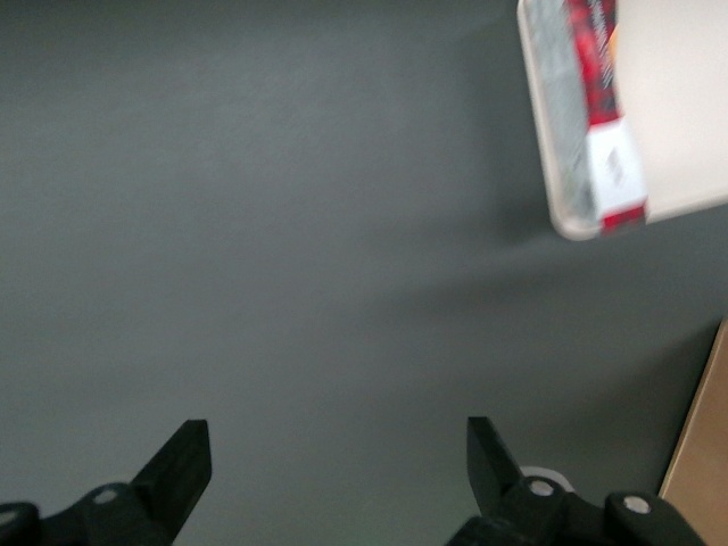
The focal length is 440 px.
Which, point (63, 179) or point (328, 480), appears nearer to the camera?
point (63, 179)

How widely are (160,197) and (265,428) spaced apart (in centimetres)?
30.5

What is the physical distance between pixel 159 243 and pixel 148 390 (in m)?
0.19

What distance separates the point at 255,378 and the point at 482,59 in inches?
17.13

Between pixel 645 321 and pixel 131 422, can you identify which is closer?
pixel 645 321

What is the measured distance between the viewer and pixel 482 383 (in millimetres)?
535

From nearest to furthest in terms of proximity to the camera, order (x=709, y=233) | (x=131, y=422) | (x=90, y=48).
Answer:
(x=90, y=48)
(x=709, y=233)
(x=131, y=422)

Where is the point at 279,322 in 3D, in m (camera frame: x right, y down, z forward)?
(-0.103, 0.051, 0.518)

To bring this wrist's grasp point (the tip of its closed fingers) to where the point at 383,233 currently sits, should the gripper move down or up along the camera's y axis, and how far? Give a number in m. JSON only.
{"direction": "up", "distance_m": 0.102}

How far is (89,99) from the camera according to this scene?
455 millimetres

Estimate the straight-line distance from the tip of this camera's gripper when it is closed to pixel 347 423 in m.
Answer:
0.41

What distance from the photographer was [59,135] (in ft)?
1.53

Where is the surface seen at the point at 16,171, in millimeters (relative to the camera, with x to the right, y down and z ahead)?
(-381, -117, 476)

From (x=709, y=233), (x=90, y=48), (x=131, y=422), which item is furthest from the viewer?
(x=131, y=422)

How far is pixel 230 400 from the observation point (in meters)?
0.55

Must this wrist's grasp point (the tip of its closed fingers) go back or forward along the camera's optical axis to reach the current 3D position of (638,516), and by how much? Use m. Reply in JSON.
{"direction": "back", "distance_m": 0.073}

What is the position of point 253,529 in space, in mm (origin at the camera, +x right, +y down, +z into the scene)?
(-158, 346, 605)

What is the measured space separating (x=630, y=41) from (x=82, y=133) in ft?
1.85

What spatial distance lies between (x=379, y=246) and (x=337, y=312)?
9.2cm

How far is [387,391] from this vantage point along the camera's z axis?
0.54m

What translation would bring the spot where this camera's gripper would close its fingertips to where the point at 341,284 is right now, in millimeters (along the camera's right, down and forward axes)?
(-17, -46, 341)

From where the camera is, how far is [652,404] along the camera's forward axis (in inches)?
21.12

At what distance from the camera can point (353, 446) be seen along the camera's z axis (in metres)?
0.56

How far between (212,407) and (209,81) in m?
0.38

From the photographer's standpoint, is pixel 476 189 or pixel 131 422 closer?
pixel 476 189

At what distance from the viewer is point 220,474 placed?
57.9 centimetres

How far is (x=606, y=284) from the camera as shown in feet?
1.63
